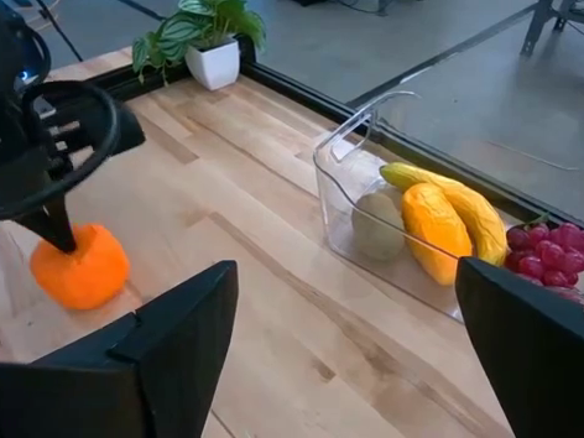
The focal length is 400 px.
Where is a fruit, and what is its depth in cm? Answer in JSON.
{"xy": [434, 223], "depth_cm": 37.4}
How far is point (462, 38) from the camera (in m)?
2.858
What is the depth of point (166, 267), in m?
0.398
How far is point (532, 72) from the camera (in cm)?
252.0
